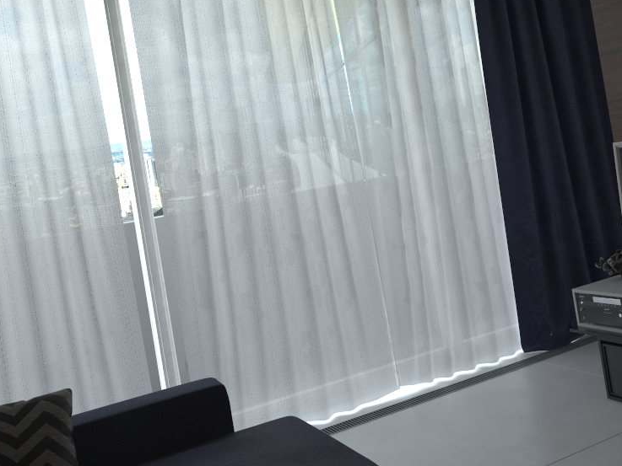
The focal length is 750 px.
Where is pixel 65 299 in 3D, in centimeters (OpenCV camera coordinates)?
(-111, 30, 351)

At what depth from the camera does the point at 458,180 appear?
4348 mm

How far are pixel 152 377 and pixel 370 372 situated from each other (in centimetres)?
114

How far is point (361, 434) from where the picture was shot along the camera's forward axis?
3.72 meters

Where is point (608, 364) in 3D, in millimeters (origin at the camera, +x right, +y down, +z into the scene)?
(1403, 621, 3527)

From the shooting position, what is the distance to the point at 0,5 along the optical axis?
342 centimetres

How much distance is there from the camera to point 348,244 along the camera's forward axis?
4.08 meters

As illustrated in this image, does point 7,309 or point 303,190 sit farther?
point 303,190

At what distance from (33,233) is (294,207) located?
1.24 metres

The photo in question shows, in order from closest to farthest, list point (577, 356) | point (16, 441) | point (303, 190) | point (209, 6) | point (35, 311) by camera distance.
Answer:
point (16, 441) → point (35, 311) → point (209, 6) → point (303, 190) → point (577, 356)

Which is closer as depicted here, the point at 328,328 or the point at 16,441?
the point at 16,441

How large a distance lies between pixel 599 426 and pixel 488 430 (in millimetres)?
489

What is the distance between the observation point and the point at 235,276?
3838 mm

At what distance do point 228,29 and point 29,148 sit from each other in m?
1.13

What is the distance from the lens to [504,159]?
4.46 metres

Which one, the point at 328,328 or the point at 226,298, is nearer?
the point at 226,298

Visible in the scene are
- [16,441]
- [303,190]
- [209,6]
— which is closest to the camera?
[16,441]

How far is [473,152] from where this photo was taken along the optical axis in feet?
14.4

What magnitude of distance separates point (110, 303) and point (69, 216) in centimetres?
45

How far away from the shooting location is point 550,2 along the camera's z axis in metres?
4.57

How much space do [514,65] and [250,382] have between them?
2.42 metres

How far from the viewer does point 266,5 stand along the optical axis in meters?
3.88

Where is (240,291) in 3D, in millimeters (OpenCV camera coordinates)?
(-351, 290, 3840)
